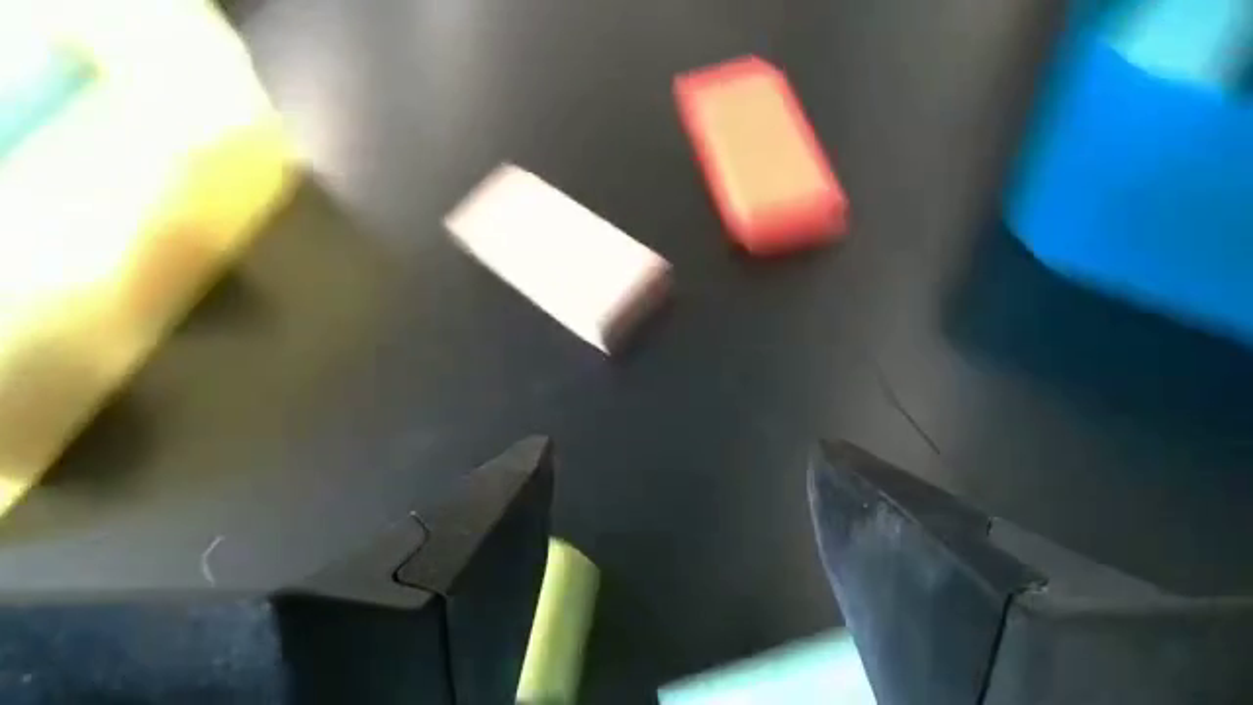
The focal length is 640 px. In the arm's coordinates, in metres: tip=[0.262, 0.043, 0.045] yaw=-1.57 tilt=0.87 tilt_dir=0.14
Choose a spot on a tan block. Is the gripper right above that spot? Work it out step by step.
Tan block: at (562, 255)
Spot straight below the gripper: (708, 541)
Offset right in the picture ~ -0.035 m
Offset up in the picture ~ 0.078 m
Picture right, in the arm's axes = (cos(yaw), sin(yaw)) = (cos(-1.57), sin(-1.57)) = (0.001, -1.000)
Picture up, in the arm's axes = (-sin(yaw), cos(yaw)) = (1.000, 0.001)
Move = offset right * picture right + offset up * picture up = -0.035 * (0.001, -1.000) + 0.078 * (1.000, 0.001) = (0.078, 0.035) m
Goal = tip + move = (0.262, 0.043) + (0.078, 0.035) = (0.340, 0.078) m
Distance to move = sqrt(0.078**2 + 0.035**2) = 0.085 m
Lined up (within 0.02 m)? 0.085 >= 0.02, so no
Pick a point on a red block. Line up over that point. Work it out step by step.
Red block: at (760, 151)
Spot straight below the gripper: (708, 541)
Offset right in the picture ~ 0.023 m
Offset up in the picture ~ 0.111 m
Picture right, in the arm's axes = (cos(yaw), sin(yaw)) = (cos(-1.57), sin(-1.57)) = (0.001, -1.000)
Picture up, in the arm's axes = (-sin(yaw), cos(yaw)) = (1.000, 0.001)
Move = offset right * picture right + offset up * picture up = 0.023 * (0.001, -1.000) + 0.111 * (1.000, 0.001) = (0.111, -0.023) m
Goal = tip + move = (0.262, 0.043) + (0.111, -0.023) = (0.373, 0.020) m
Distance to move = sqrt(0.111**2 + (-0.023)**2) = 0.113 m
Lined up before moving (within 0.02 m)? 0.113 >= 0.02, so no
